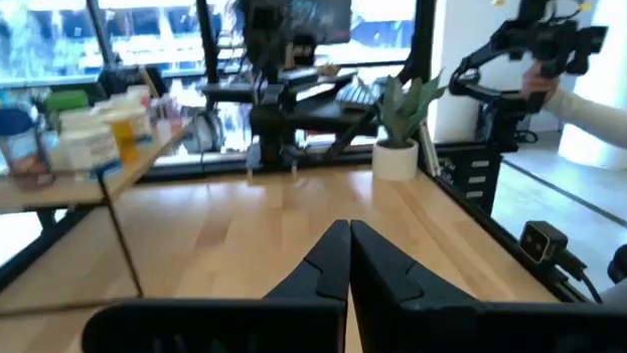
Looking through the camera, the surface at (614,43) is about 212.7 cm away.
Relative to the camera, the surface at (512,166) sits at a depth of 289.5 cm.
From the lens, the surface at (594,251) is about 174.1 cm away.
The distance between the lens and the surface at (397,265) is 7.1 cm.
Along the camera's viewing axis, the surface at (166,179) is 78.2 cm out.
Checking the surface at (538,266) against the surface at (495,158), the one with less depth is the surface at (538,266).
The actual distance between the surface at (614,43) and the surface at (538,266) is close to 261.4 cm.
